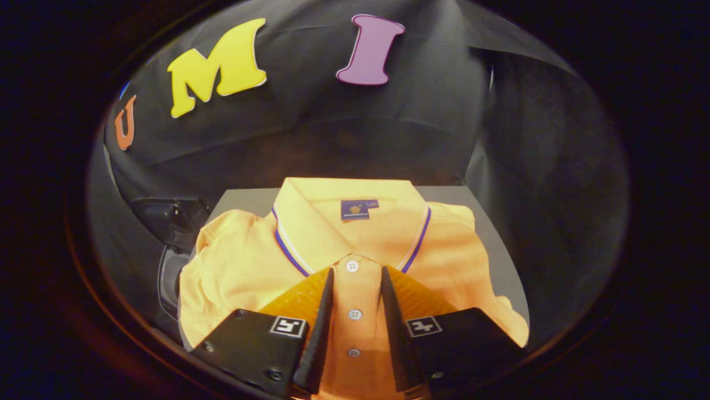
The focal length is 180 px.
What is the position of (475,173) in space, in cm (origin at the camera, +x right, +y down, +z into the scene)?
(38.5, -9.9, 48.5)

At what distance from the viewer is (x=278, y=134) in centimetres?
47.9

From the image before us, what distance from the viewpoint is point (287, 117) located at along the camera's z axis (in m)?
0.44

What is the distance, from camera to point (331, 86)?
393 millimetres

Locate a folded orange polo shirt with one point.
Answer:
[247,261]

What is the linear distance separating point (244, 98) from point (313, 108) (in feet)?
0.69

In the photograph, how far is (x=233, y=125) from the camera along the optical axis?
0.41 metres

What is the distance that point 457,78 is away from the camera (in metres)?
0.33

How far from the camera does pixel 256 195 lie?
24.1cm

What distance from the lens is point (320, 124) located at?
48.2 cm

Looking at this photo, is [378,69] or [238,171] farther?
[238,171]

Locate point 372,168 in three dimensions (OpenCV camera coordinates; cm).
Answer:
(5.7, -12.1, 60.4)

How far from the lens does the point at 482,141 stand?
433 millimetres

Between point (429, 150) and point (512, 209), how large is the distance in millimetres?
329

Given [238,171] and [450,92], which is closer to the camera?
[450,92]

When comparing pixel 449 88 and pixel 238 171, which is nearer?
pixel 449 88

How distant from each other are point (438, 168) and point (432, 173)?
0.03 metres

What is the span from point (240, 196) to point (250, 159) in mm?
367
